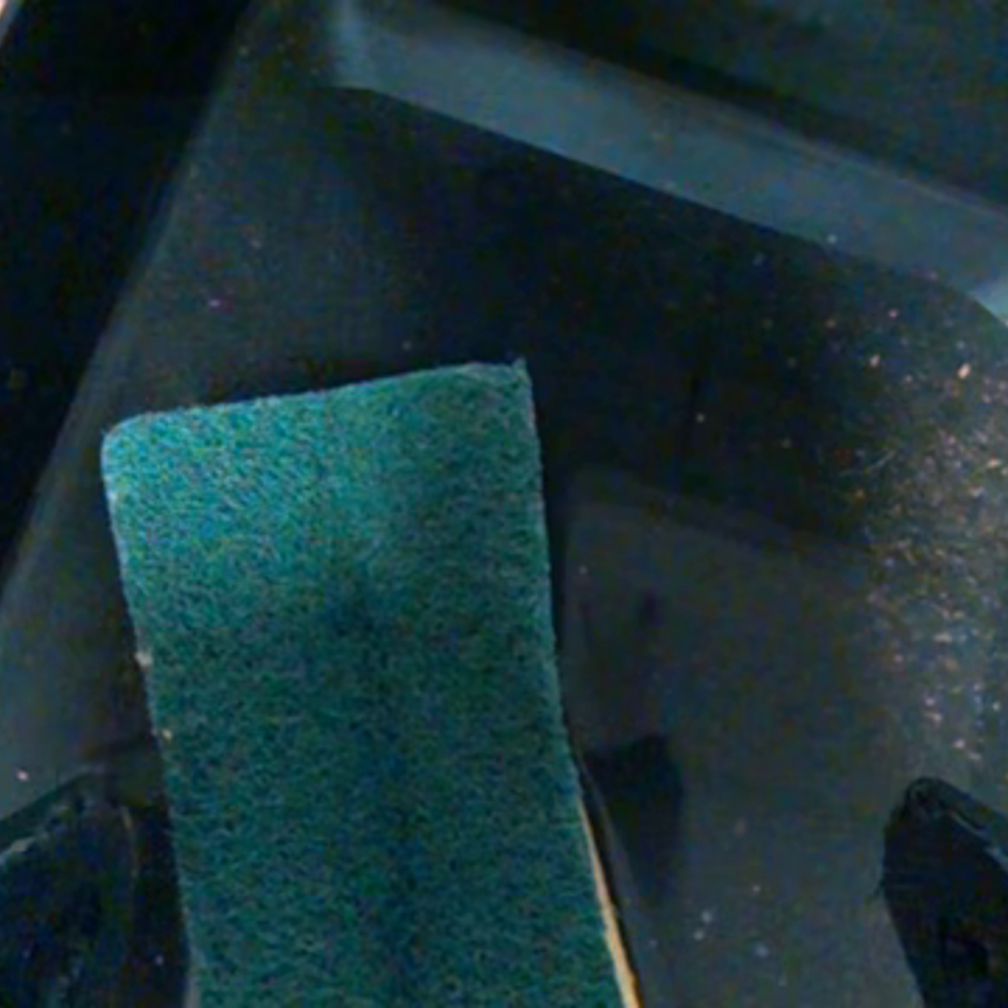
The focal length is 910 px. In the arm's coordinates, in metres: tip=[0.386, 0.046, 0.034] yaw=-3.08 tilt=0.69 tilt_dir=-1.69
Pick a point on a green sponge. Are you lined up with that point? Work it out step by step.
Green sponge: at (351, 698)
Where the gripper would land, going straight down: (474, 801)
Gap right in the picture ≈ -0.017 m
Gap up in the picture ≈ 0.014 m
Picture right, in the arm's axes = (cos(yaw), sin(yaw)) = (cos(-3.08), sin(-3.08)) = (-0.998, -0.062)
Picture up, in the arm's axes = (-sin(yaw), cos(yaw)) = (0.062, -0.998)
Move = gap right * picture right + gap up * picture up = -0.017 * (-0.998, -0.062) + 0.014 * (0.062, -0.998) = (0.018, -0.013) m
New position = tip + move = (0.386, 0.046) + (0.018, -0.013) = (0.404, 0.033) m
Distance to move = sqrt(0.018^2 + (-0.013)^2) = 0.022 m
Lined up (within 0.02 m)? 0.022 >= 0.02, so no
